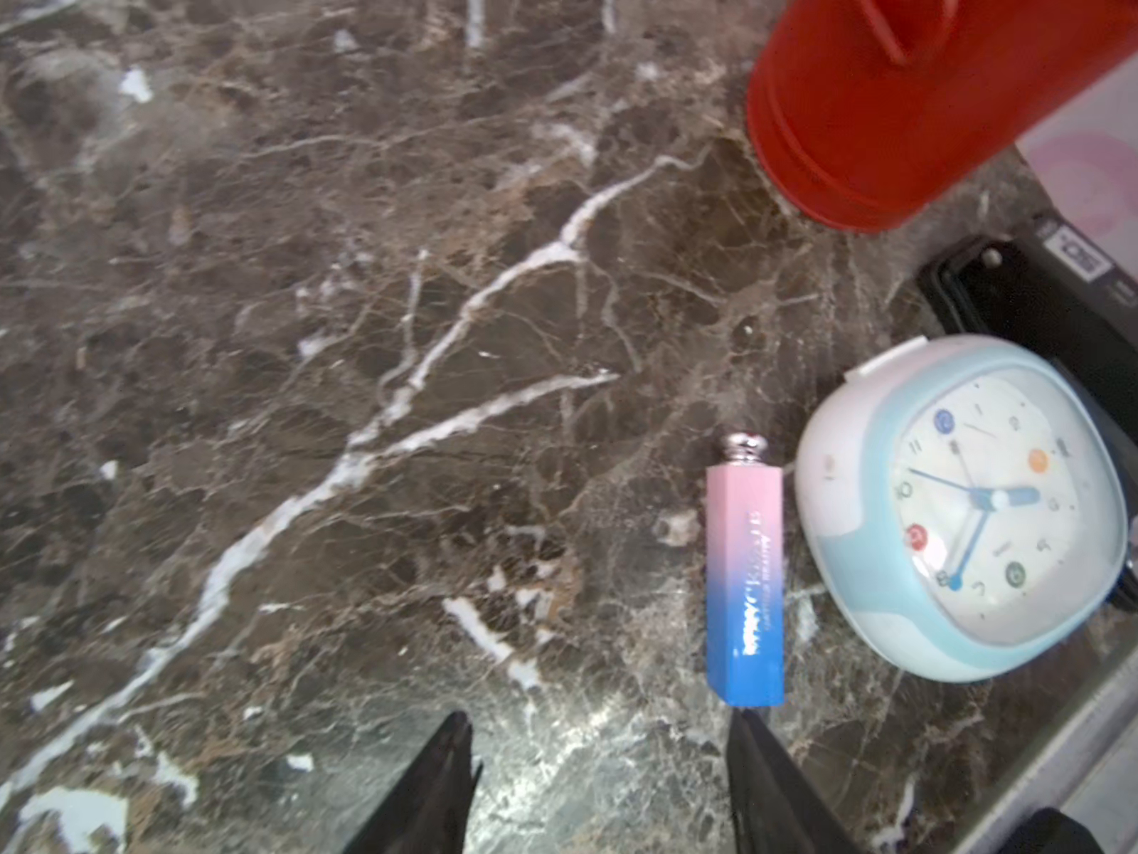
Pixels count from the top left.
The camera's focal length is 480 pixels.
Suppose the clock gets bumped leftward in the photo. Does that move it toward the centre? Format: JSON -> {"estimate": "yes"}
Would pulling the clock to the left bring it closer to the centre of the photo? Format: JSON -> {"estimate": "yes"}
